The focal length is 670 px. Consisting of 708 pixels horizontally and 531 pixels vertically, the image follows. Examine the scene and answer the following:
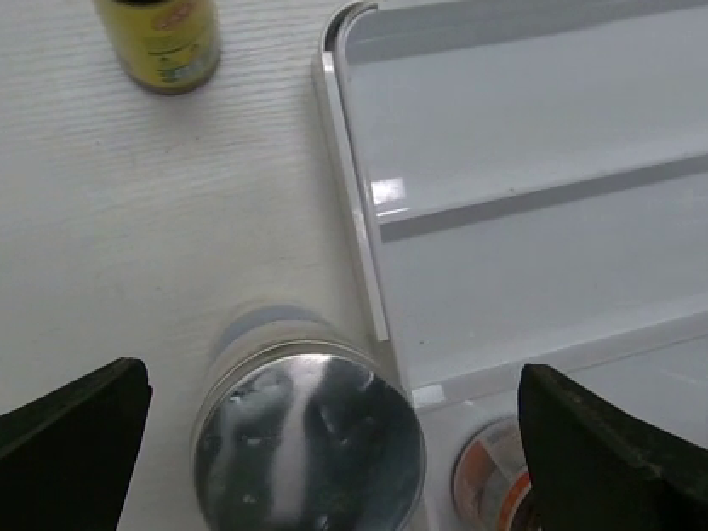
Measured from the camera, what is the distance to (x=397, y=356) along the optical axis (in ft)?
0.955

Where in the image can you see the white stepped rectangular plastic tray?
(588, 109)

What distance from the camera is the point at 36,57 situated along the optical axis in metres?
0.282

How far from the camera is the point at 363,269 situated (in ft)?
0.880

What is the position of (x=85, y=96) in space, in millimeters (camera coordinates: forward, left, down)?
(285, 113, -71)

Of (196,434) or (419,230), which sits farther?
(419,230)

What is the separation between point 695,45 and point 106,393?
324 millimetres

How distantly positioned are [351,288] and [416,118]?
0.269 feet

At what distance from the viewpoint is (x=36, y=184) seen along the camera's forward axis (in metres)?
0.282

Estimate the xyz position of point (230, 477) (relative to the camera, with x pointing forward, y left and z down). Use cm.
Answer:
(15.3, 2.9, 4.9)

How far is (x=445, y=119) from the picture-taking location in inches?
12.10

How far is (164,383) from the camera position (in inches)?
11.54

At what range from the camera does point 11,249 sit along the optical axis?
0.921 feet

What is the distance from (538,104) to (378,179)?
0.085m

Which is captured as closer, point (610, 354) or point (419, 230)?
point (419, 230)

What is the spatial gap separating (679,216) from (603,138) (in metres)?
0.057

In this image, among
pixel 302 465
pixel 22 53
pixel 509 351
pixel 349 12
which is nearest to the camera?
pixel 302 465

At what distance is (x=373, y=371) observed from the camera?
159 millimetres
